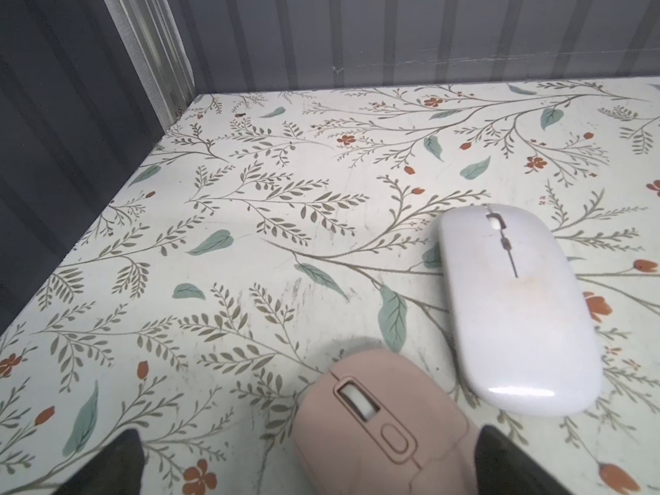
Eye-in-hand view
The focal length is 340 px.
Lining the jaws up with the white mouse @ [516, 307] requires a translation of 93 millimetres right and 1 millimetre up.
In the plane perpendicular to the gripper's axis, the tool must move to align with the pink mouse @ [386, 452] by 26 millimetres right and 16 millimetres down.
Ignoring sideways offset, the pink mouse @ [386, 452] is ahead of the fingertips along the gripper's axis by 8 millimetres.
